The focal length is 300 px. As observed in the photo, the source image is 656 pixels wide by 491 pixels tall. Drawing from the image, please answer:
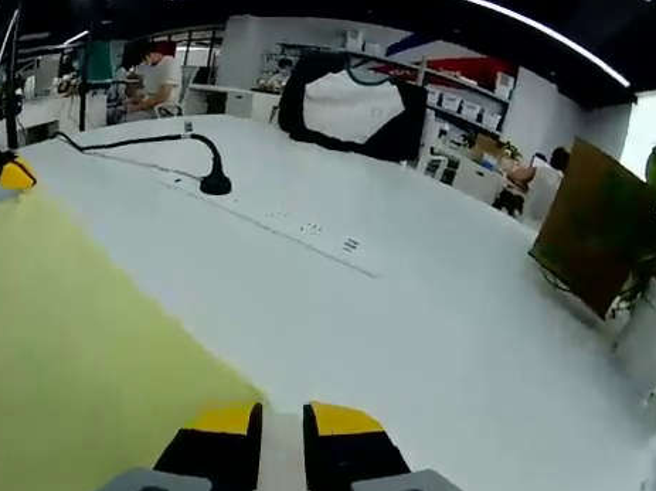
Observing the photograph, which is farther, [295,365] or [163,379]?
[295,365]

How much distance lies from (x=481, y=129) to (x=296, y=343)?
475.9 cm

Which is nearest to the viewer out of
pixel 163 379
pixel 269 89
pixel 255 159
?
pixel 163 379

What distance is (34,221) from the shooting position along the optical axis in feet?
0.59

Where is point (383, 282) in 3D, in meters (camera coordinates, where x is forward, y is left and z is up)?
(0.252, -0.048, -0.031)

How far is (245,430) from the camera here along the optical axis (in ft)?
0.25

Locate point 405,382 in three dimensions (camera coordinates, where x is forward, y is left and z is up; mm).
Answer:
(162, -49, -81)

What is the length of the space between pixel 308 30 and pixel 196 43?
2811 millimetres

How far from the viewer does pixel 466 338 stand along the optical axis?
0.21 metres

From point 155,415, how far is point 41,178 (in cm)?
39.3

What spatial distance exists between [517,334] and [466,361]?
96 millimetres

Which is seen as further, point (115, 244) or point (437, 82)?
point (437, 82)

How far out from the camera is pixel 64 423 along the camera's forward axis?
0.07 meters

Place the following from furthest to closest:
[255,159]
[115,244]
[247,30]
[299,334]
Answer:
[247,30], [255,159], [115,244], [299,334]

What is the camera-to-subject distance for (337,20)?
4356 millimetres

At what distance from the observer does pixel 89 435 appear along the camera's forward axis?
0.07 m

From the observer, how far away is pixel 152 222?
0.779 feet

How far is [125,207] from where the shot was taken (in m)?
0.25

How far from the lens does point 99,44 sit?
1.06 m

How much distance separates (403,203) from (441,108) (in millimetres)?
4393

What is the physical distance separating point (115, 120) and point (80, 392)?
2365 mm

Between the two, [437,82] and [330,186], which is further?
[437,82]

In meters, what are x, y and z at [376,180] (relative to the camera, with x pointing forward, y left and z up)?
(0.559, -0.094, 0.124)
